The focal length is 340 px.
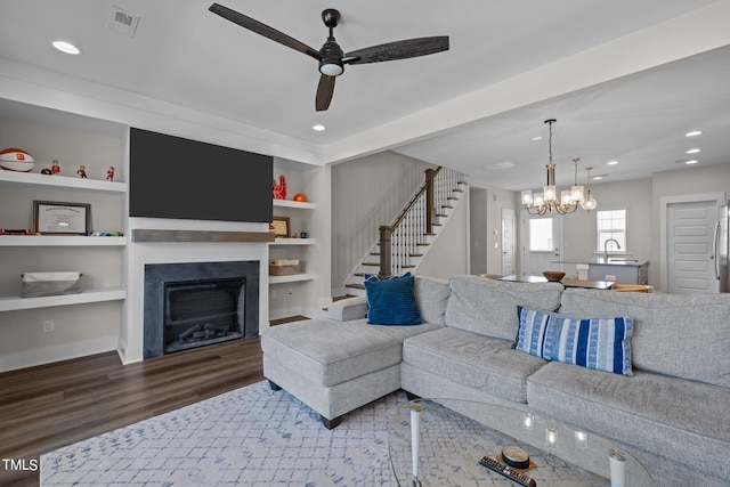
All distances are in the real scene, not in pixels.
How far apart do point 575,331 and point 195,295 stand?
12.4 feet

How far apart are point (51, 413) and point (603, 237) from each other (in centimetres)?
996

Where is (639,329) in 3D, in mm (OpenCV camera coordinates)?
(1685, 526, 2109)

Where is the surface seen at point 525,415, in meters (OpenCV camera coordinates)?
(0.80, 0.86, 1.71)

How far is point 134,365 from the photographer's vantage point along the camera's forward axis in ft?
10.9

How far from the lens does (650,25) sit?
238 centimetres

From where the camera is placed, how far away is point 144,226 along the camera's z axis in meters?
3.53

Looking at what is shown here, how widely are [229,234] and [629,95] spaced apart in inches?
179

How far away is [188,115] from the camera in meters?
3.86

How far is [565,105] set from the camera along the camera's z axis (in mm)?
3734

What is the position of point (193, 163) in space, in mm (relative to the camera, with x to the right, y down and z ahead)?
(-1916, -891, 3832)

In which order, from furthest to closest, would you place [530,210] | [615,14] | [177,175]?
[530,210] > [177,175] > [615,14]

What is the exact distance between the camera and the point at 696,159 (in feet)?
19.5

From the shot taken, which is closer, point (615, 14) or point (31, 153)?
point (615, 14)

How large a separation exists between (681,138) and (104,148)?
7.40m

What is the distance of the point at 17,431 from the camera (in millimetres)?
2178

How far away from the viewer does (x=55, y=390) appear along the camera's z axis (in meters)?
2.76

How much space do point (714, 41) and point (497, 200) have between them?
6.95m

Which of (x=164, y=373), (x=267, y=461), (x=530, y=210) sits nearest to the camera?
(x=267, y=461)

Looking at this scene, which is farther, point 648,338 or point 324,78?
point 324,78

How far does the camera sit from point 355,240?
6230 millimetres

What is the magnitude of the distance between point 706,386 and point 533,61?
2517 millimetres

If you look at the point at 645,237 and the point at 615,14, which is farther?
the point at 645,237
